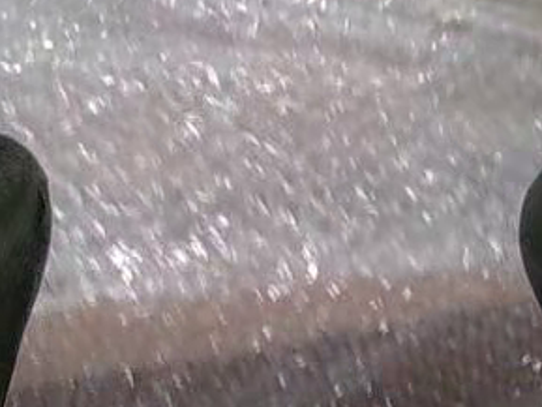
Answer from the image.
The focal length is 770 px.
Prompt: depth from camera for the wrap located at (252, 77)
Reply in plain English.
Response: The camera is separated from the wrap located at (252, 77) by 26.2 centimetres.

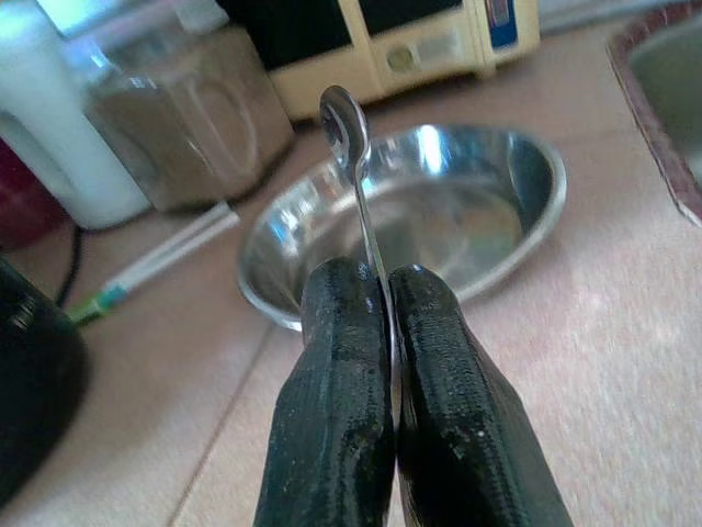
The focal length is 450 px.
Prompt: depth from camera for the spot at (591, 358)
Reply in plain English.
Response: The camera is separated from the spot at (591, 358) by 15.8 centimetres.

